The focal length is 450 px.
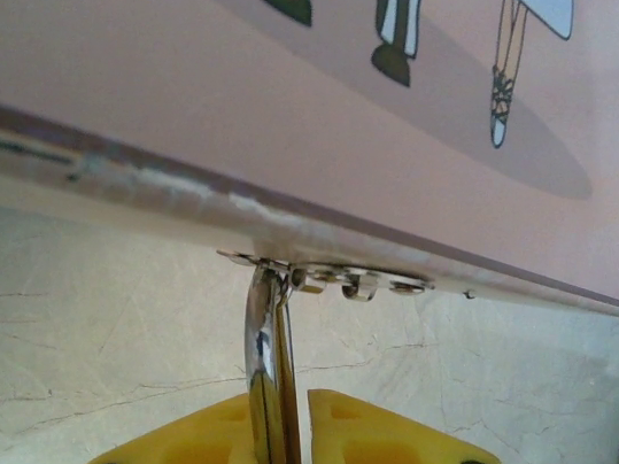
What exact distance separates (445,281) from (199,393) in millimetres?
99

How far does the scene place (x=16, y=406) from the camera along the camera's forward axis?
0.342 ft

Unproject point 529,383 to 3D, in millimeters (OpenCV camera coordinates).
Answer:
(142, 97, 294)

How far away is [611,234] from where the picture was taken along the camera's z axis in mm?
95

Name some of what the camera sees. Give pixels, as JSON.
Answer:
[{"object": "little hasp", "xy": [326, 278]}]

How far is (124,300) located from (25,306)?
24 mm

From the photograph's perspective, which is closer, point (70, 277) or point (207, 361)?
point (70, 277)

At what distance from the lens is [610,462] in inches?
16.35

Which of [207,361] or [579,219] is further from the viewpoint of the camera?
[207,361]

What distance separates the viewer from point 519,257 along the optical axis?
2.74 inches

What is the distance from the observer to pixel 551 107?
0.245 ft

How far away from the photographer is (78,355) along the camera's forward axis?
0.113m

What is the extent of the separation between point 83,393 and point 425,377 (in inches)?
6.15

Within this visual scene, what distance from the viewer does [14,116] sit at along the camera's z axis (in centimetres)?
3.1

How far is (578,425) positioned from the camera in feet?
1.166

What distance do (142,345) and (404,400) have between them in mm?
131

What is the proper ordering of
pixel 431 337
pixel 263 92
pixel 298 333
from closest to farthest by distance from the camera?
pixel 263 92, pixel 298 333, pixel 431 337

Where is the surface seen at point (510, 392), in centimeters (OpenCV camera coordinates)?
(12.2, 9.7, 27.6)
